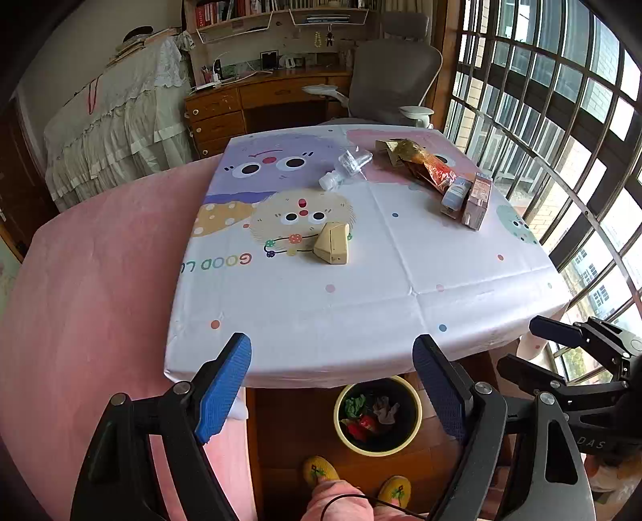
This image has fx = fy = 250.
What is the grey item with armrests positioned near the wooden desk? It is an office chair.
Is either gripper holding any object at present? No, neither gripper appears to be holding anything.
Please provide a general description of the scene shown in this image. The image shows a domestic room viewed from above a table covered with a cartoon-patterned cloth, on which a few small items and packages rest. A grey office chair and a wooden desk stand in the background, with a large barred window on the right and a pink-covered surface on the left. Black robotic gripper arms extend into the lower part of the view.
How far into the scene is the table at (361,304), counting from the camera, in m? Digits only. 0.313
